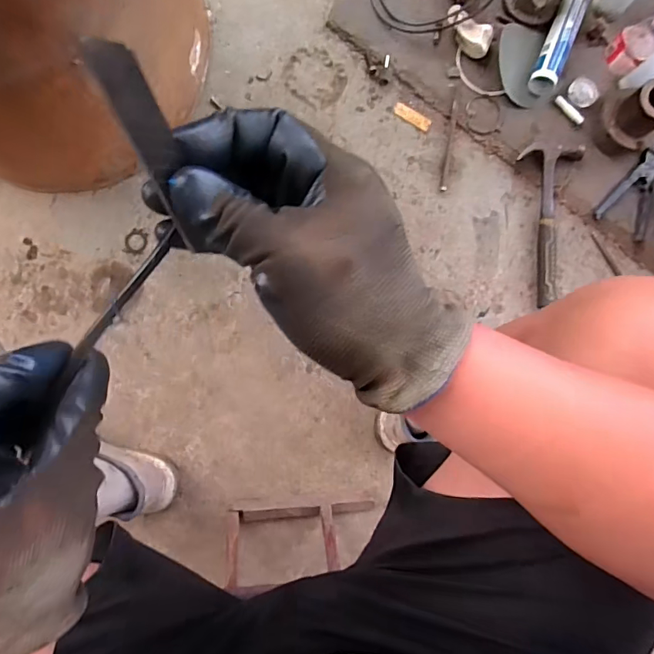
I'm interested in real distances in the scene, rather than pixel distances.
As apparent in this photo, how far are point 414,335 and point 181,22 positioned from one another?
808 mm

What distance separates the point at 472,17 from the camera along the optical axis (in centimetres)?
95.3

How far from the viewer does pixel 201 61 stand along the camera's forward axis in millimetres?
892

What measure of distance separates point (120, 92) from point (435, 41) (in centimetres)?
100.0

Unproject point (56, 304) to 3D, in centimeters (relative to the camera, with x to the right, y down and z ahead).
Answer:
(-50.9, -4.1, 83.9)

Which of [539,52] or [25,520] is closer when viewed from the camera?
[25,520]

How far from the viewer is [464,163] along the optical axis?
95.9 centimetres

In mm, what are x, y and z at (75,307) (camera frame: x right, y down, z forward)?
(-473, -35, 842)

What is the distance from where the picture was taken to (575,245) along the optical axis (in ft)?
3.20

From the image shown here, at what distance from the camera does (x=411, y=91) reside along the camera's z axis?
0.97 metres

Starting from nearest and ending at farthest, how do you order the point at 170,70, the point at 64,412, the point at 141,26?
the point at 64,412 → the point at 141,26 → the point at 170,70

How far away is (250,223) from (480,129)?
92.7 cm

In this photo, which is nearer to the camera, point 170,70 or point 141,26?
point 141,26

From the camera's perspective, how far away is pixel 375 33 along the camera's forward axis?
97.2 centimetres

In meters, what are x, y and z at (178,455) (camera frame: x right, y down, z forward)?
(-0.273, 0.238, 0.821)

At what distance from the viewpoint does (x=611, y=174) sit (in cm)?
99.6

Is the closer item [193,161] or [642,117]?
[193,161]

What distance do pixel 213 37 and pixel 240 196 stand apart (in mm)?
924

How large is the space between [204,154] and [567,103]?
1034mm

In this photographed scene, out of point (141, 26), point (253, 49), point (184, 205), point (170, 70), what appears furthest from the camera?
point (253, 49)

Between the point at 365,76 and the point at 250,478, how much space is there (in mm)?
835

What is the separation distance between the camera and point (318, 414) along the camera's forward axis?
846 mm

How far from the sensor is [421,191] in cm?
93.5
